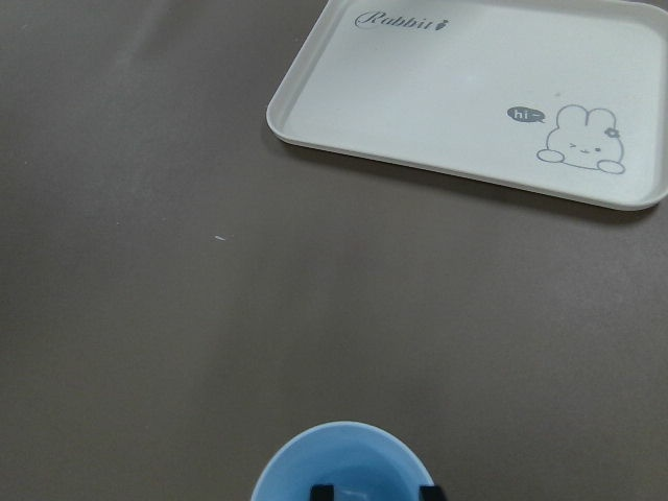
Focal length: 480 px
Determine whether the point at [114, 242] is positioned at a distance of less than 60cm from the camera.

Yes.

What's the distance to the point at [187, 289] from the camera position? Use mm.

Somewhere near 340mm.

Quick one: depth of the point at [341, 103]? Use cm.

41.2cm, roughly.

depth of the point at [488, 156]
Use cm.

I'd say 36.5cm.

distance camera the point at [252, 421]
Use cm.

Looks like 28.8cm.

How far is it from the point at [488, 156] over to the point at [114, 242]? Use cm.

The distance is about 29.3cm.

